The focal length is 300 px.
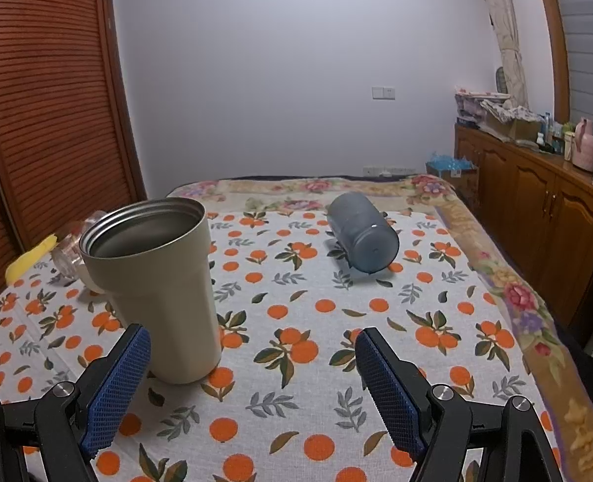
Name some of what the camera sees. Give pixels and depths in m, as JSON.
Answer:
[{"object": "orange-print cloth", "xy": [310, 363], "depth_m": 0.241}, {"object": "blue-grey cup", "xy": [362, 232], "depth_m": 0.328}]

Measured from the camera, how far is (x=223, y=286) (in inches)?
13.27

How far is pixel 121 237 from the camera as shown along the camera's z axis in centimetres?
19.8

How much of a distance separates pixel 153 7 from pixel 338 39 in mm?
1425

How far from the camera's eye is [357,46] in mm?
1798

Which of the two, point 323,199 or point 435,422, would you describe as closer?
point 435,422

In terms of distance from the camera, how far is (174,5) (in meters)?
1.631

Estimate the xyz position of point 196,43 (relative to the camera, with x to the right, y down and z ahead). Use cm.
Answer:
(-68.1, -146.6, 180.2)

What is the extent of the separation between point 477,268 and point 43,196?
1.384 m

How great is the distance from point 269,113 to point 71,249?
1.980 metres

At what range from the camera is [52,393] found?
56 mm

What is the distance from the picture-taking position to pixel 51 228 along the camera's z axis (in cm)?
77.7

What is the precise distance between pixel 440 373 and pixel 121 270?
0.825ft

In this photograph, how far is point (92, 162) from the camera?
1.004 meters

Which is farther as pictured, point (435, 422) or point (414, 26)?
point (414, 26)

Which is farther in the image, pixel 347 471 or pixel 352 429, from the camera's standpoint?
pixel 352 429

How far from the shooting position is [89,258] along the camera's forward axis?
5.76 inches

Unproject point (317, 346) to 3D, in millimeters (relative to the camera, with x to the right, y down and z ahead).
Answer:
(21, 93, 258)
